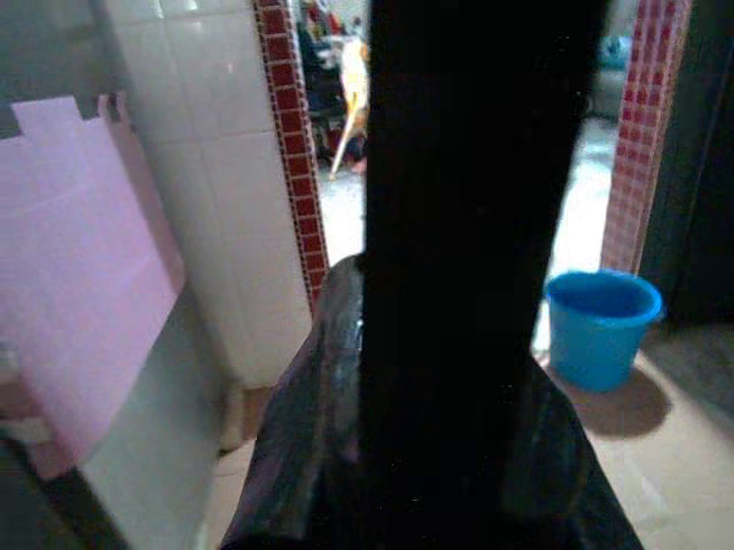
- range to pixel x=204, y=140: 100.1cm
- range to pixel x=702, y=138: 108.4cm
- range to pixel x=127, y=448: 68.4cm
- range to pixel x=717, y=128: 107.4cm
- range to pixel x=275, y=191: 105.8cm
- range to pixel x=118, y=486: 64.2cm
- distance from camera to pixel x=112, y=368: 64.6cm
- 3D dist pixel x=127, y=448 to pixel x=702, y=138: 131.6cm
